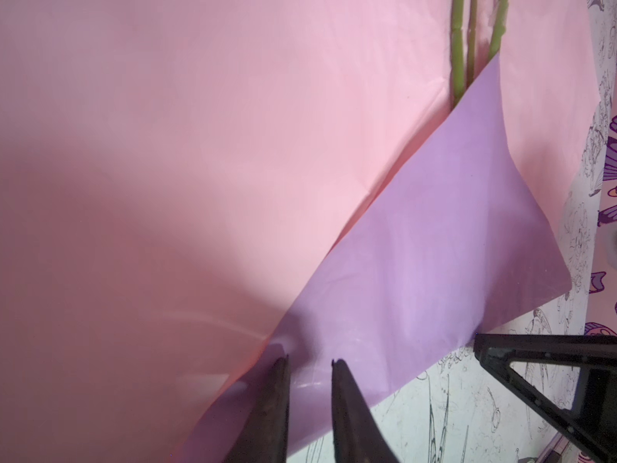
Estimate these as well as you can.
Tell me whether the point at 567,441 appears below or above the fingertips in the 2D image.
below

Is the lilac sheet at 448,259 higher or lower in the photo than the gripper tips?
higher

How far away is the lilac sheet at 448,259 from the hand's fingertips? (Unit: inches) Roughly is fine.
~4 in

